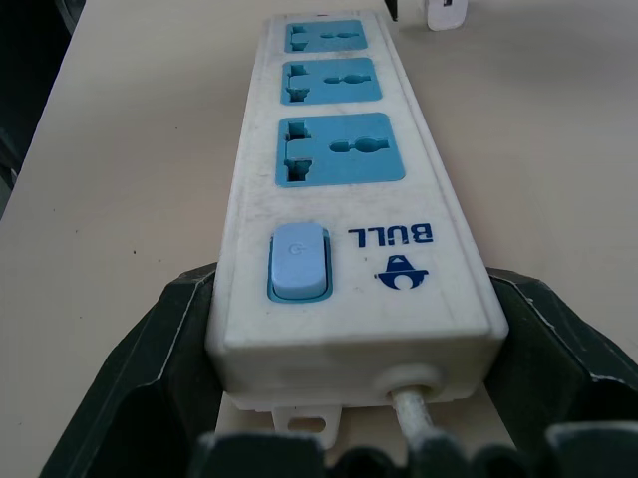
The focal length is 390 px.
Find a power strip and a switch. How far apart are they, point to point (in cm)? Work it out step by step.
Power strip: pixel (355, 298), depth ~ 7.3 cm
Switch: pixel (297, 261), depth ~ 7.5 cm
Offset across the image ~ 1.3 cm
Depth offset = 7.5 - 7.3 = 0.2 cm
Distance = sqrt(offset across the image**2 + depth offset**2) = sqrt(1.3**2 + 0.2**2) = 1.3 cm
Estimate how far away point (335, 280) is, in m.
0.07
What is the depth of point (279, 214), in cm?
8.9
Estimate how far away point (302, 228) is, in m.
0.08
